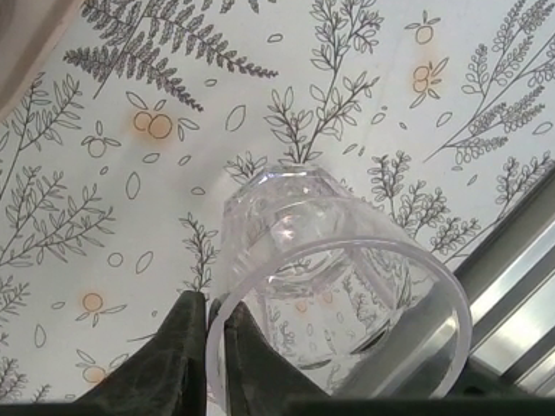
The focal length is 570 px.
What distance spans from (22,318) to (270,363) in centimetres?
16.6

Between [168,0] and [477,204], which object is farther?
[477,204]

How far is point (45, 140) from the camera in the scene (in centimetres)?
19.6

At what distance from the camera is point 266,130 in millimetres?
205

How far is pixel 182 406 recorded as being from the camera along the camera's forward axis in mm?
75

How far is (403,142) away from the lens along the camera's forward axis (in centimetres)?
21.3

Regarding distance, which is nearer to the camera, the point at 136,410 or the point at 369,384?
the point at 136,410

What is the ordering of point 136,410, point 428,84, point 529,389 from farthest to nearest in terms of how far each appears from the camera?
1. point 529,389
2. point 428,84
3. point 136,410

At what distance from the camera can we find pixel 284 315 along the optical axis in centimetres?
22.7

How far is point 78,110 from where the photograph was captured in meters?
0.19

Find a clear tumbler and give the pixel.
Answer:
[331, 272]

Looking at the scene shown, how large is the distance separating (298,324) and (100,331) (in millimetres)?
83

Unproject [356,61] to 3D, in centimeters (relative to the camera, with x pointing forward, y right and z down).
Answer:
(19.9, 2.6, -5.0)

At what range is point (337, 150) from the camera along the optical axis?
0.693 feet

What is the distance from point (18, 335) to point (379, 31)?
18.4 cm

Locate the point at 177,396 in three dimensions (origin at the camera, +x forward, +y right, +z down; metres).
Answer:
(0.078, -0.014, 0.027)

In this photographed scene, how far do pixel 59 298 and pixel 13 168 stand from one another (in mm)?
57

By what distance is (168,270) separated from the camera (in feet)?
0.73
